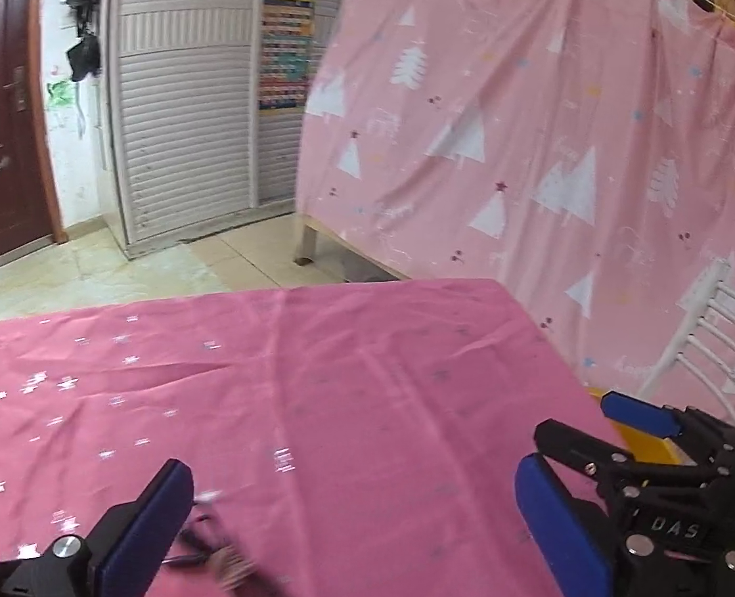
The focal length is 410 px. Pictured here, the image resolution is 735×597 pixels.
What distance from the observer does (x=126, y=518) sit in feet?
0.23

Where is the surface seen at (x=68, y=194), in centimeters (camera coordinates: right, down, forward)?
(-177.7, -69.7, 189.3)

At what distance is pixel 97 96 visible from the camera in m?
1.41

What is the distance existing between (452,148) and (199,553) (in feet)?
4.23

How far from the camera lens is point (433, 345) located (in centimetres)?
33.1

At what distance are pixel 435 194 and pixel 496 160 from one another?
24.3 centimetres

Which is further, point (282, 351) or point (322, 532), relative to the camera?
point (282, 351)

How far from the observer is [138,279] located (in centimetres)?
169.2

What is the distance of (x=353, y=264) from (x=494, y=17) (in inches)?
47.69

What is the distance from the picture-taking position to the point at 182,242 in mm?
2009

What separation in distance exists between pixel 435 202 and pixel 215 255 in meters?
1.17

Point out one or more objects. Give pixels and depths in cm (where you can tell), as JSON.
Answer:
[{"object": "pink tree-patterned sheet", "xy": [579, 134], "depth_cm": 96.8}, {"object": "white slatted chair", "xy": [724, 337]}, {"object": "pink star-patterned tablecloth", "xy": [349, 403], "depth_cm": 27.0}, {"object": "tangled dark cord", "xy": [238, 567]}]

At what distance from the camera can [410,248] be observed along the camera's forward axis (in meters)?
1.41

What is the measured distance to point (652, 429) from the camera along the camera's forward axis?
0.20m

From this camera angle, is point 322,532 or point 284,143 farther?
point 284,143

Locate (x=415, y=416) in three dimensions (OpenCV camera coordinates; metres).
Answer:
(0.033, 0.080, 0.265)

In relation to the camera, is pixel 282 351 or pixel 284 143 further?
pixel 284 143

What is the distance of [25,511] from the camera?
150 millimetres
